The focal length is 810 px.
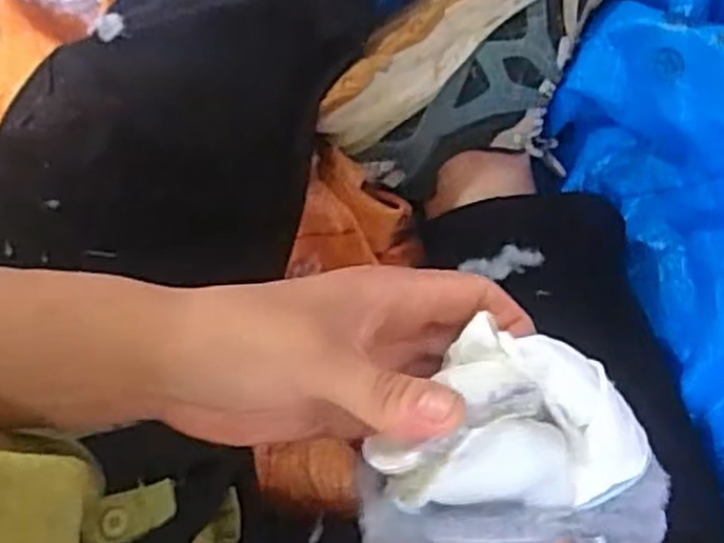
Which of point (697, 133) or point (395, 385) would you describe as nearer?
point (395, 385)

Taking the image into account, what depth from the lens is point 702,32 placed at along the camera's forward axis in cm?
50.6

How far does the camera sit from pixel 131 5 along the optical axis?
21.30 inches

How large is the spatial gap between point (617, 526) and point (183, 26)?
1.287ft

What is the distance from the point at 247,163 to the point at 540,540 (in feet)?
0.98

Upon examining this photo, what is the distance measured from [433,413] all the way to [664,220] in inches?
15.17

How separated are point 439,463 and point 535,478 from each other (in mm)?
35

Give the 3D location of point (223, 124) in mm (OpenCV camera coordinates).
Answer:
(-78, -87, 499)

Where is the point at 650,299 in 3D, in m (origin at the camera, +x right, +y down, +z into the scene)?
(0.217, 0.021, 0.579)

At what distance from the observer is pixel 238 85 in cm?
50.7

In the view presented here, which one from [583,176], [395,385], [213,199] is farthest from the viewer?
[583,176]

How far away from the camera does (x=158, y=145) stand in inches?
19.41

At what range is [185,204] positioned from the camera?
0.49m

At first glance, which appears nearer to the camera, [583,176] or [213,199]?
[213,199]

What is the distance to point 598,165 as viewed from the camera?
1.967ft

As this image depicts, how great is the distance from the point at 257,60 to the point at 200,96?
0.04m

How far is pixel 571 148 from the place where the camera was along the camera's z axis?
0.61m

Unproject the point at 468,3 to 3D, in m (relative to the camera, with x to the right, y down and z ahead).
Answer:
(0.075, -0.185, 0.552)

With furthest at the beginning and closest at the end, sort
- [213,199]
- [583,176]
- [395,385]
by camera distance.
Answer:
[583,176], [213,199], [395,385]

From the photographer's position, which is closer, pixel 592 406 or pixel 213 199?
pixel 592 406

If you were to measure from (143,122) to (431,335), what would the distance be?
248 mm

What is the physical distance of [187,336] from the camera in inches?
11.49

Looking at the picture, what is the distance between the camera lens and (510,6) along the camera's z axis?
1.841 feet
